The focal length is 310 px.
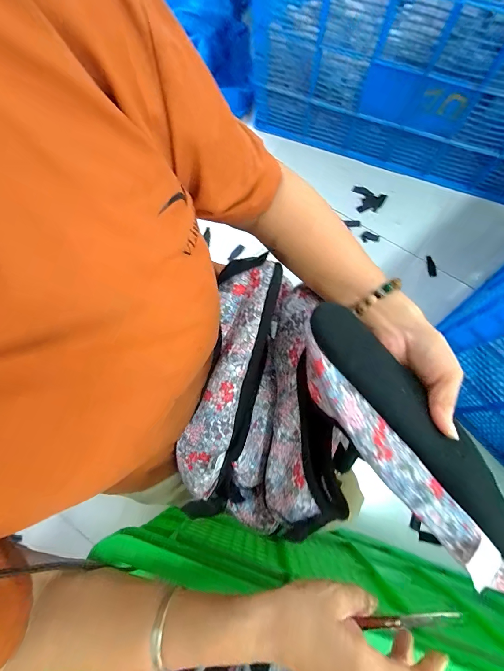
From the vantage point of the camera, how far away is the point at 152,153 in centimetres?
19.3

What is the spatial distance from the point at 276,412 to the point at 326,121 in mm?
1068

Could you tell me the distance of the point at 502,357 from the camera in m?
0.606

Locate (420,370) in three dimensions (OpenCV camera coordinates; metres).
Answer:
(0.149, 0.032, 0.272)

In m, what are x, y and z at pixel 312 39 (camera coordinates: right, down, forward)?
(0.160, -0.783, 0.861)

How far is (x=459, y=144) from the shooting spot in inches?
36.90

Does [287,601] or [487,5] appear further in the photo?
[487,5]

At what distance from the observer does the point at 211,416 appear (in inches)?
12.28

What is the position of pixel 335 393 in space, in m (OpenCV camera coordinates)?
(0.064, 0.046, 0.238)

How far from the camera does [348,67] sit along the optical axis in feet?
2.893

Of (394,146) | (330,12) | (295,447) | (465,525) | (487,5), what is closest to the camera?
(465,525)

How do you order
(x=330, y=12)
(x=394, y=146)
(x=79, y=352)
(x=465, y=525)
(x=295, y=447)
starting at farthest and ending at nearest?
(x=394, y=146), (x=330, y=12), (x=295, y=447), (x=465, y=525), (x=79, y=352)

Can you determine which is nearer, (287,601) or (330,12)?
(287,601)

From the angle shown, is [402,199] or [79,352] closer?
[79,352]

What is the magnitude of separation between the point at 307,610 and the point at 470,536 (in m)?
0.131

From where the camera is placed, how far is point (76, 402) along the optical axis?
193mm

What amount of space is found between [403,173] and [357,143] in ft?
0.630

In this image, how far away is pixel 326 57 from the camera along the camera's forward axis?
881mm

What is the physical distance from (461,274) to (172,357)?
43.00 inches

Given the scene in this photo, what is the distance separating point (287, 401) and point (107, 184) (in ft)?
0.784

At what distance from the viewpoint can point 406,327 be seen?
0.925 feet

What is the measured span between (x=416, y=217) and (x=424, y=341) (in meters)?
0.982

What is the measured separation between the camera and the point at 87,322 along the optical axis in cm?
18.7
